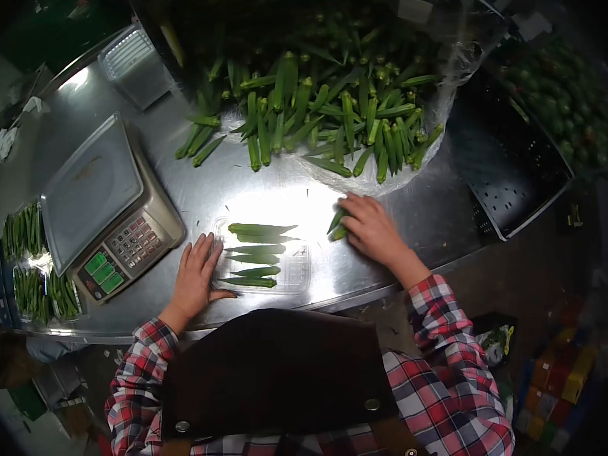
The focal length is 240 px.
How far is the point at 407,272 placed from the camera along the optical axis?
0.370 m

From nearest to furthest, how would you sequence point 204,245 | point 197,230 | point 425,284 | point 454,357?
point 454,357 < point 425,284 < point 204,245 < point 197,230

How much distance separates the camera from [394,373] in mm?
192

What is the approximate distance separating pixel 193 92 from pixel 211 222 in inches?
11.57

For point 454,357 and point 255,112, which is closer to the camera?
point 454,357

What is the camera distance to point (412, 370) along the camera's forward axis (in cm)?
18.3

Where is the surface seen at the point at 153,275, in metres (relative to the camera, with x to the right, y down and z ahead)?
(-0.330, 0.102, 0.428)

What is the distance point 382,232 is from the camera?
0.392 meters

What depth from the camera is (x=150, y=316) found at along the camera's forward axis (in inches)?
16.06

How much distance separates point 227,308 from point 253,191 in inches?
9.77

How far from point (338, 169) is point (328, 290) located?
25.3 centimetres

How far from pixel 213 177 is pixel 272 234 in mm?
181

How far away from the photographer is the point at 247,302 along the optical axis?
0.449 metres

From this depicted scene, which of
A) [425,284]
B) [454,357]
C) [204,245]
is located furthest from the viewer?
[204,245]

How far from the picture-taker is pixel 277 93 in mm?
389

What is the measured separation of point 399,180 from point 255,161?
322 mm

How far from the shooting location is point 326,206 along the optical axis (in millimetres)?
482

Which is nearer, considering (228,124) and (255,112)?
(255,112)

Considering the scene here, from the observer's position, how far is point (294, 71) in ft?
1.199

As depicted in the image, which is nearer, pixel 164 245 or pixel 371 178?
pixel 164 245

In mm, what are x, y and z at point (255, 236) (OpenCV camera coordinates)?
(-94, 16, 447)

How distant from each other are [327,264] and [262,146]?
0.891ft

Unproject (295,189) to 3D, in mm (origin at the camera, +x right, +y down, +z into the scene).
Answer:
(-17, -79, 480)
